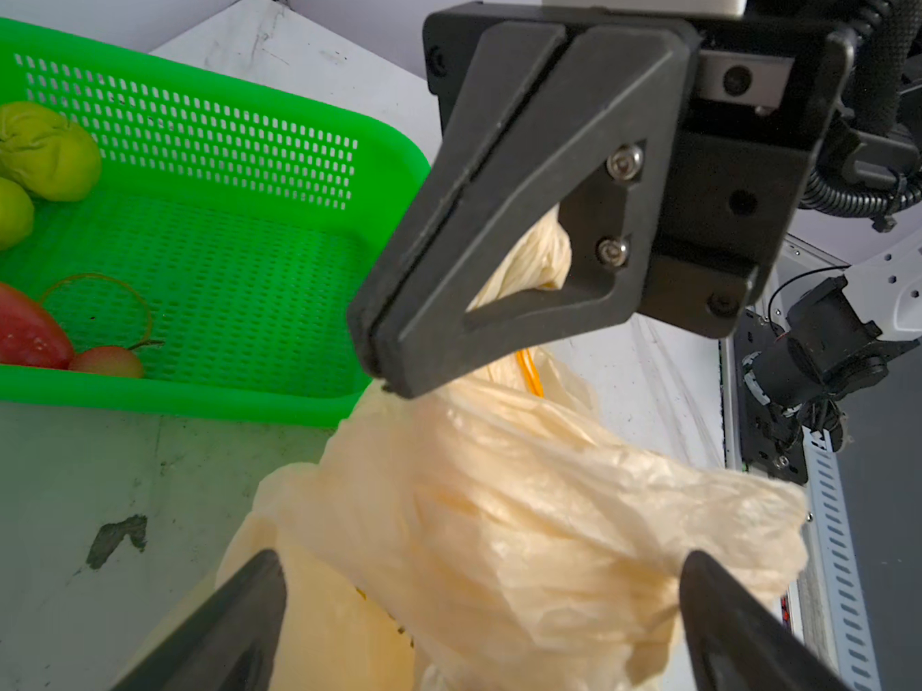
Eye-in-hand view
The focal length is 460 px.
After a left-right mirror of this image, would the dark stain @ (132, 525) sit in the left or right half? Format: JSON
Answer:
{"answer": "right"}
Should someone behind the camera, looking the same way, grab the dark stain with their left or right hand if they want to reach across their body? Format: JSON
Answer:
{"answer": "right"}
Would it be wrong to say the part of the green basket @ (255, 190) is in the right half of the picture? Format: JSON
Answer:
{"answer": "yes"}
